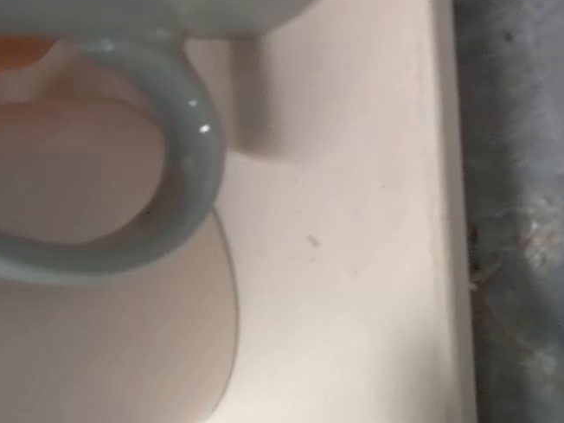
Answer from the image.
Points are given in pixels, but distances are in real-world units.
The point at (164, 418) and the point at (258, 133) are 6 cm apart.
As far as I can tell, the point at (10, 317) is 11 cm from the camera.
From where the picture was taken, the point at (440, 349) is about 9 cm away.
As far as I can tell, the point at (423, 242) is 10 cm from the camera.
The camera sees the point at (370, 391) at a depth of 12 cm.
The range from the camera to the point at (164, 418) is 13 cm.
